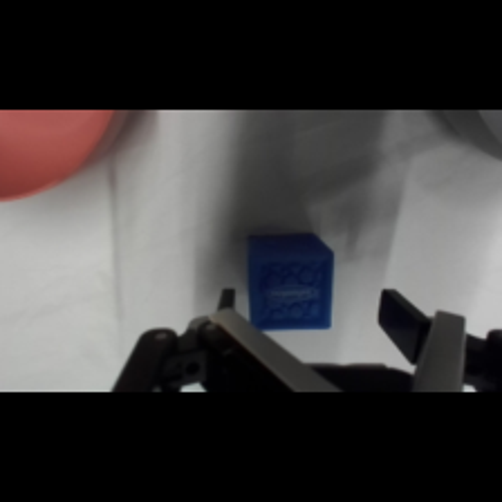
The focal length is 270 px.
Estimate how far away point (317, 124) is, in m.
0.198
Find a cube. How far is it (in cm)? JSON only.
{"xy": [290, 281], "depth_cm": 18.0}
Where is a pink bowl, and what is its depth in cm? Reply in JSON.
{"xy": [45, 151], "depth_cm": 19.6}
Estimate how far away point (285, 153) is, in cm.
20.4
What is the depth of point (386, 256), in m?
0.229
